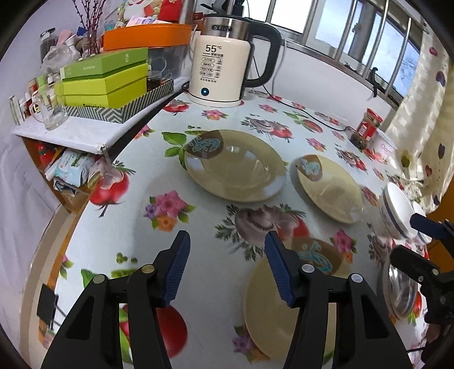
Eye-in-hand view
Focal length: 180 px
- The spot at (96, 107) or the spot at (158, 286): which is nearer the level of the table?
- Of the spot at (96, 107) and the spot at (158, 286), the spot at (96, 107) is lower.
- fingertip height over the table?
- The tool tip's height over the table is 5.5 cm.
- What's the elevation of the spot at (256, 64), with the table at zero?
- The spot at (256, 64) is 9.1 cm above the table.
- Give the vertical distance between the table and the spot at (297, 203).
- Relative to the table, the height of the spot at (297, 203) is 0.0 cm.
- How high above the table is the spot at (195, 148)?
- Relative to the table, the height of the spot at (195, 148) is 1.7 cm.
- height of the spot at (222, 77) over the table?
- The spot at (222, 77) is 7.8 cm above the table.
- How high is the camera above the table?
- The camera is 17.7 cm above the table.
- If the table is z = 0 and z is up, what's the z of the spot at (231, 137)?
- Relative to the table, the height of the spot at (231, 137) is 1.6 cm.
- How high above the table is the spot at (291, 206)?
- The spot at (291, 206) is 0.0 cm above the table.
